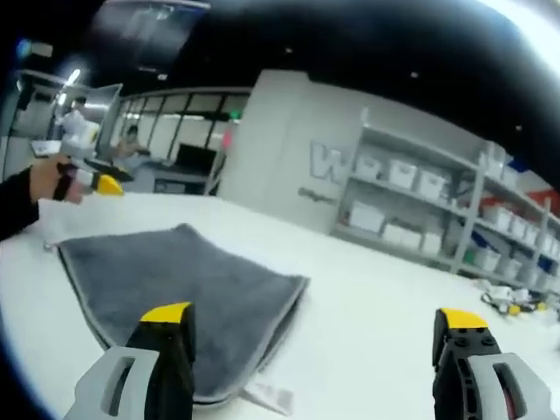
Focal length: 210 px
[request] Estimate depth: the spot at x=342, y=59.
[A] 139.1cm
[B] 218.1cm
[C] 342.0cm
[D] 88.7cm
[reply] B
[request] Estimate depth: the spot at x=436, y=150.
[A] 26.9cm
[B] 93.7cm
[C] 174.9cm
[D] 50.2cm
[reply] C
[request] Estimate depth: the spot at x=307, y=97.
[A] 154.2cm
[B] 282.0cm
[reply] B
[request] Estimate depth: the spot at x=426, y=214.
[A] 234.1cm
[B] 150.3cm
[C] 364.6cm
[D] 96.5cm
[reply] A
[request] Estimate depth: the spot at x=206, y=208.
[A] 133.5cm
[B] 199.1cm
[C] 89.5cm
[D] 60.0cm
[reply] C
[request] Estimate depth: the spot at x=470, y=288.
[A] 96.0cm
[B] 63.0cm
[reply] B
